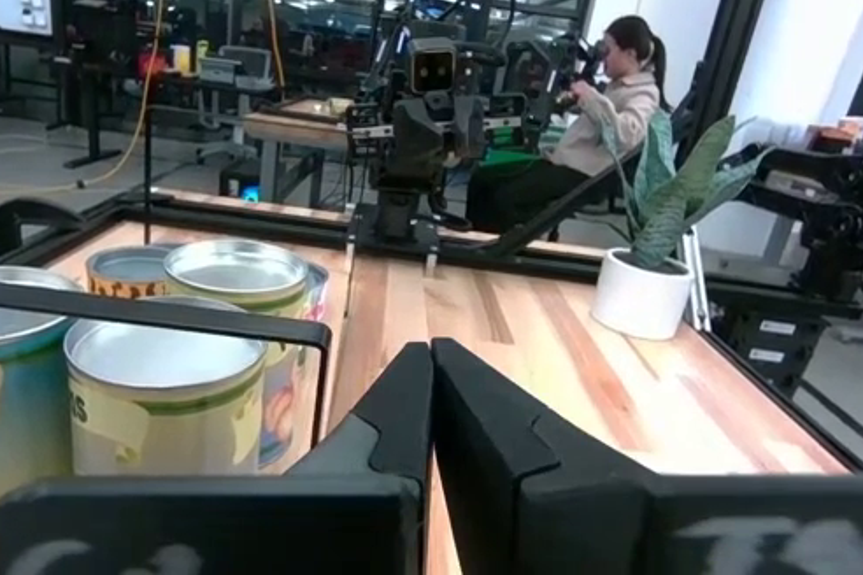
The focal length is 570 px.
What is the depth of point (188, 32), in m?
3.952
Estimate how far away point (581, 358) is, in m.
0.541
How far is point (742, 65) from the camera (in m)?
0.674
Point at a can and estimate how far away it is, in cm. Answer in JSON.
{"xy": [165, 383], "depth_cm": 17.7}
